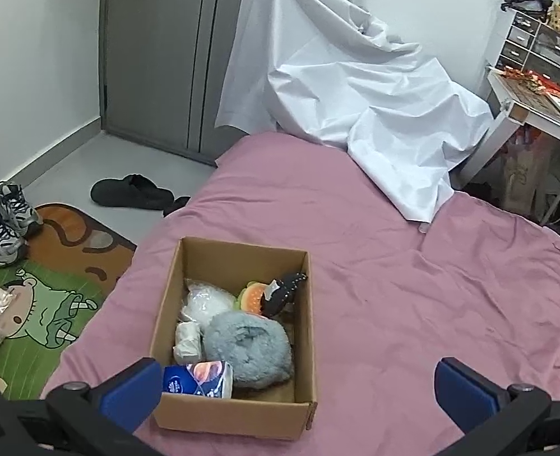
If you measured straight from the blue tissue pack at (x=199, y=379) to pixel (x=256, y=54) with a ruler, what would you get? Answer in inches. 30.4 inches
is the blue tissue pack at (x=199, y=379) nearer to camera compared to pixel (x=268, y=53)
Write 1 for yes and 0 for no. 1
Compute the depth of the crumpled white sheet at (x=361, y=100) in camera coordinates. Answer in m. 0.954 metres
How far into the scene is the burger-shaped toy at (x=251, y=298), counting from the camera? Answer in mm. 493 millimetres
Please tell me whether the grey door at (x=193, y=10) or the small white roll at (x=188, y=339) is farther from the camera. The grey door
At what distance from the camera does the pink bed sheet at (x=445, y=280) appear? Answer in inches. 24.3 inches
